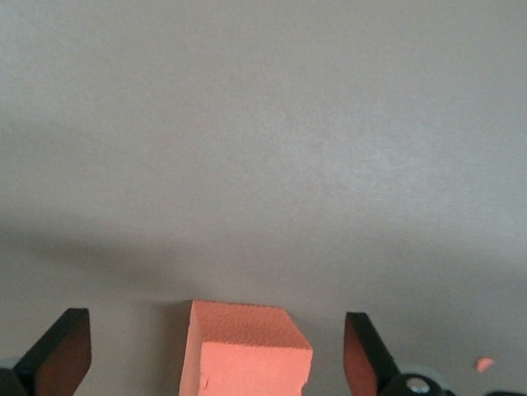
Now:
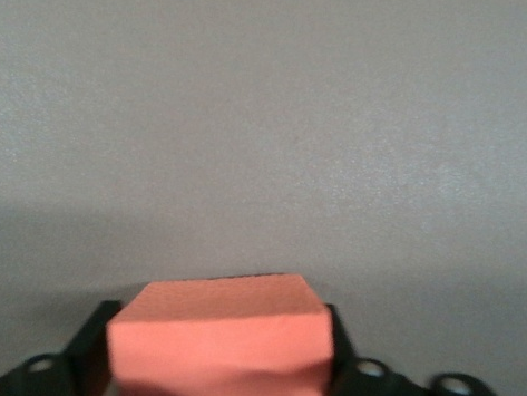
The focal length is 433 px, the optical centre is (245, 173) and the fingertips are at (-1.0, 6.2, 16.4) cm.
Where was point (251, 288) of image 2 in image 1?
[260, 318]
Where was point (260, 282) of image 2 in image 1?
[263, 313]
